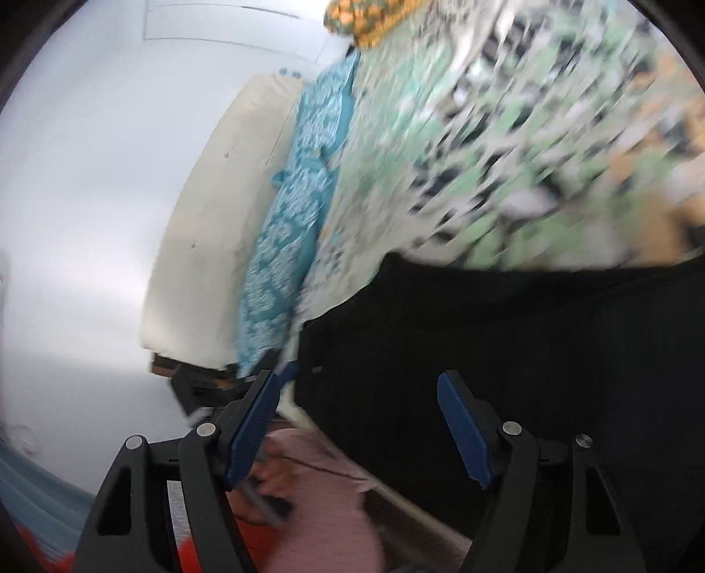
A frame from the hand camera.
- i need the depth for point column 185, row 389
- around 9.5 in
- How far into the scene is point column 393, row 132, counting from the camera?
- around 17.3 in
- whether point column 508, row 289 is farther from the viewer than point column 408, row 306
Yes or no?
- no
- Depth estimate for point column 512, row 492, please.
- around 1.9 in
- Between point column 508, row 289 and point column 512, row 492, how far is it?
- around 5.9 in
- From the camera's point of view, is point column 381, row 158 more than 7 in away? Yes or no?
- yes
